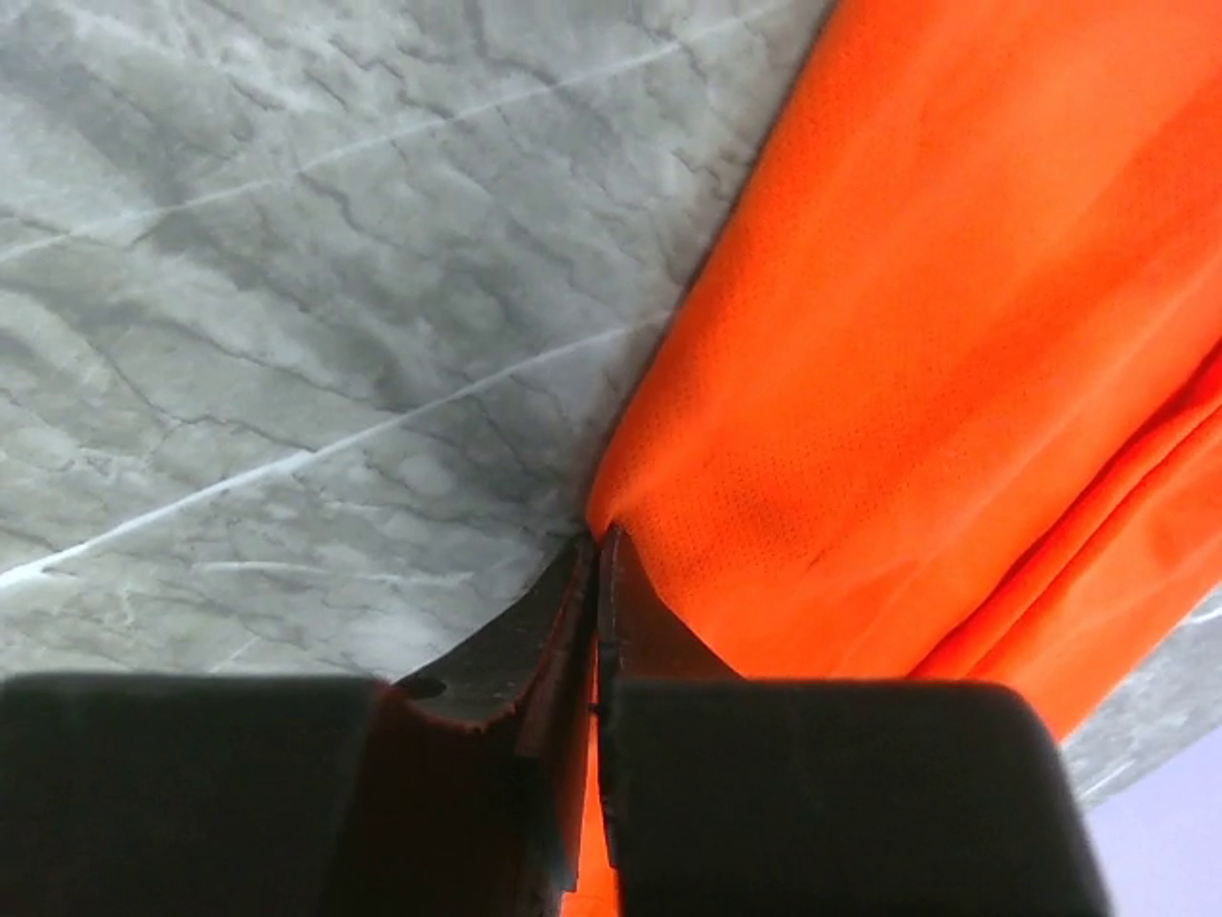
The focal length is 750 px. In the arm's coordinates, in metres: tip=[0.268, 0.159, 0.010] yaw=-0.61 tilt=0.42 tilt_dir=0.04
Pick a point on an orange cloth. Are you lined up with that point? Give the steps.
Orange cloth: at (919, 440)
Spot straight below the gripper: (597, 544)
Offset right in the image ≈ 0.070 m
Offset up in the image ≈ 0.012 m
Image right, in the arm's axes = (cos(yaw), sin(yaw)) = (cos(-0.61), sin(-0.61)) = (0.820, -0.573)
Image up, in the arm's axes = (-sin(yaw), cos(yaw)) = (0.573, 0.820)
Move = offset right × image right + offset up × image up = 0.070 × (0.820, -0.573) + 0.012 × (0.573, 0.820) = (0.064, -0.030) m
Goal = tip + move = (0.268, 0.159) + (0.064, -0.030) = (0.332, 0.129) m
Length of the move = √(0.064² + (-0.030)²) = 0.071 m
Lined up (within 0.02 m)? 0.071 ≥ 0.02, so no
